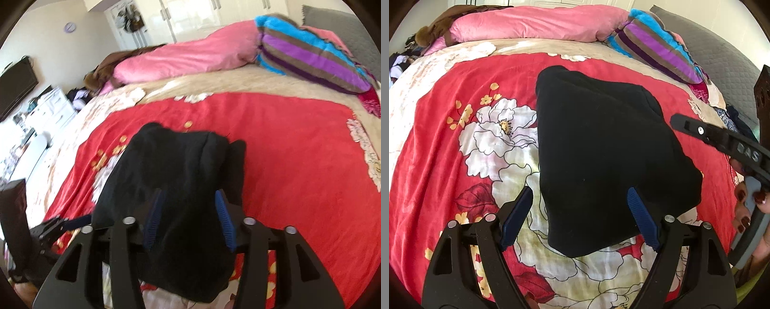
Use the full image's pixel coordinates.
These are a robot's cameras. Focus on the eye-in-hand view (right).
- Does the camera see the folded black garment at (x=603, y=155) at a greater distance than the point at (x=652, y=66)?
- no
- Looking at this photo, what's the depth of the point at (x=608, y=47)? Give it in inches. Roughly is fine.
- 24 in
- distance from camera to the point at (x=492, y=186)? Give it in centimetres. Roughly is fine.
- 15 cm
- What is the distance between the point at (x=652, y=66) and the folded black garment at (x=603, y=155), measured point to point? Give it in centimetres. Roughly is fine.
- 70 cm
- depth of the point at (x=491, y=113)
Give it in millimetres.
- 208 mm
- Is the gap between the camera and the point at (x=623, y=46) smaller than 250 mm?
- no
